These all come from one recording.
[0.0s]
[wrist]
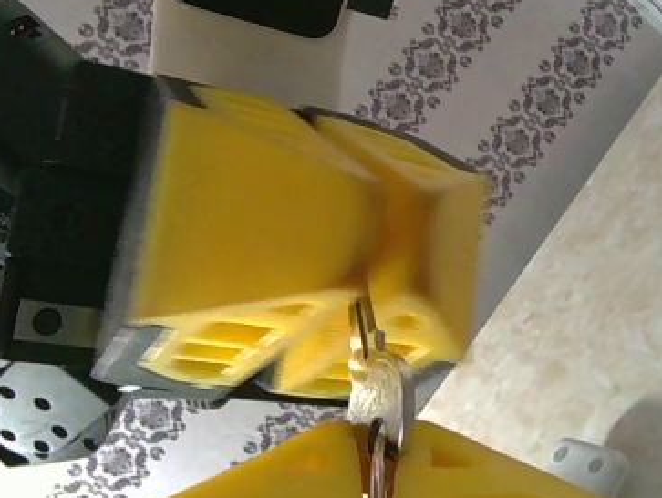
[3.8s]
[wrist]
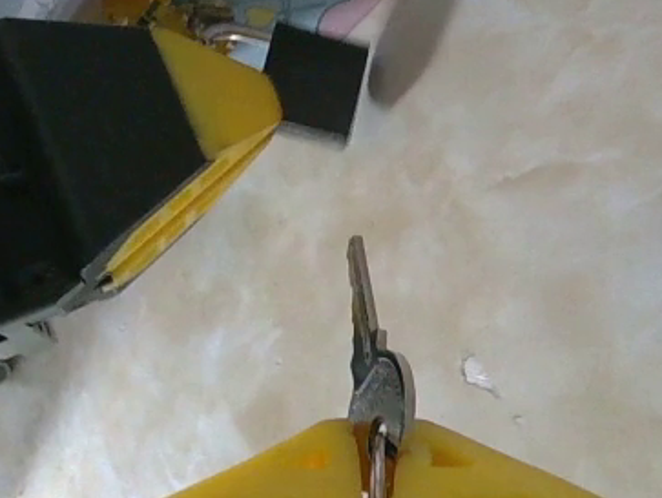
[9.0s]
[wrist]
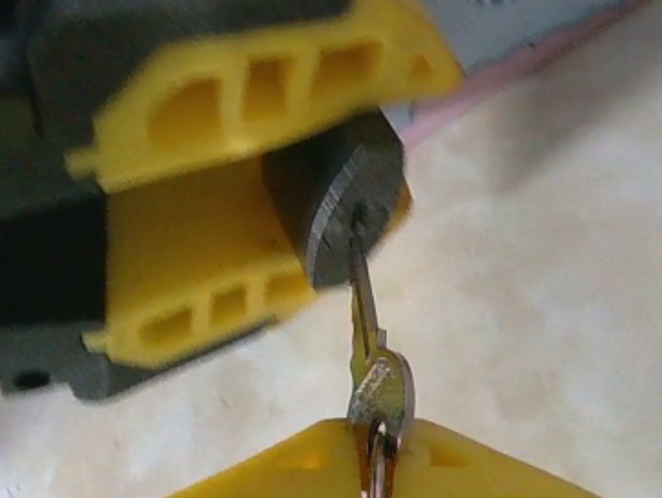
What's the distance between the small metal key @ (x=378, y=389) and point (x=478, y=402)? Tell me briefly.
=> Estimated: 3.8 cm.
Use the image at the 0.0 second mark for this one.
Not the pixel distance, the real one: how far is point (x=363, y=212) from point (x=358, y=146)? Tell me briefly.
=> About 2.1 cm apart.
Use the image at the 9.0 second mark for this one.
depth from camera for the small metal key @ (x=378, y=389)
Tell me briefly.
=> Approximately 9.5 cm.
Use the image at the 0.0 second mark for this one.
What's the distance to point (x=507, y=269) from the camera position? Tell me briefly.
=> Depth: 82.5 cm.
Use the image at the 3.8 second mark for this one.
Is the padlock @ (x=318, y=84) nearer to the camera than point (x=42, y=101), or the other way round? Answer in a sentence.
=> Point (x=42, y=101) is closer to the camera.
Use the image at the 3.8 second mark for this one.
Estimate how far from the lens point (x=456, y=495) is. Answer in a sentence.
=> It's 7.4 cm away.
